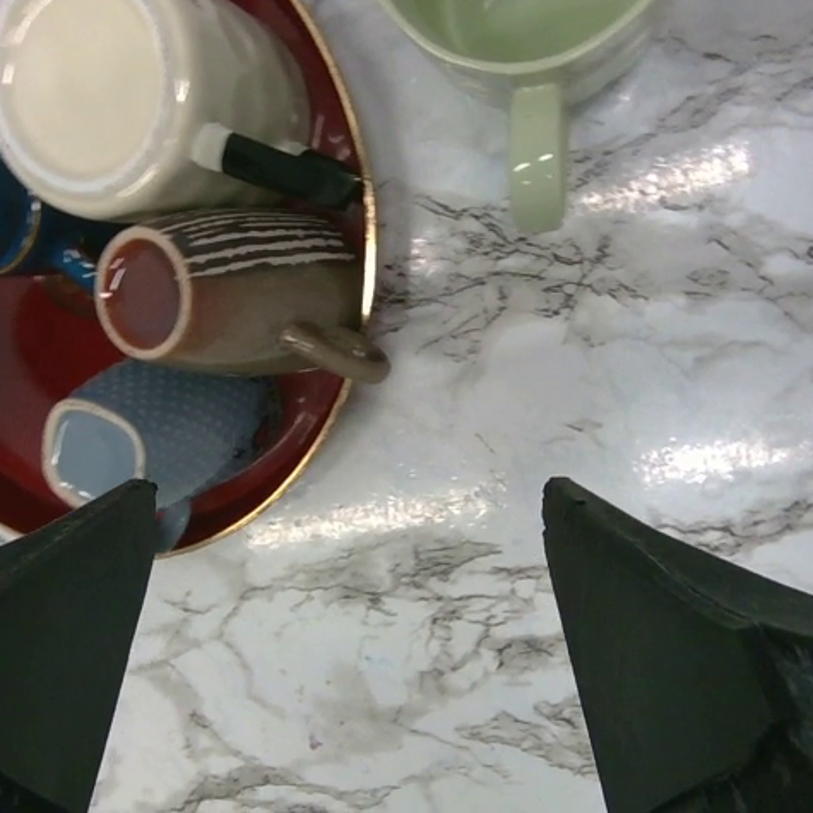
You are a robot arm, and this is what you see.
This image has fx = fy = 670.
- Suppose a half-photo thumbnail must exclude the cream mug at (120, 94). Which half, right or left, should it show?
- Right.
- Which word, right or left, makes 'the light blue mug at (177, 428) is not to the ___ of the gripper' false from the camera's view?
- Left.
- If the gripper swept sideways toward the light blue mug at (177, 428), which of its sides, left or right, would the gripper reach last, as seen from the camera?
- Left.
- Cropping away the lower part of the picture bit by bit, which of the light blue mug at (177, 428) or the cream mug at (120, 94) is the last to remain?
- The cream mug.
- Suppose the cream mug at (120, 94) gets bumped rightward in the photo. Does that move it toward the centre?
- Yes.
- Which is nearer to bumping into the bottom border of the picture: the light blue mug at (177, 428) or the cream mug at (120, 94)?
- The light blue mug.
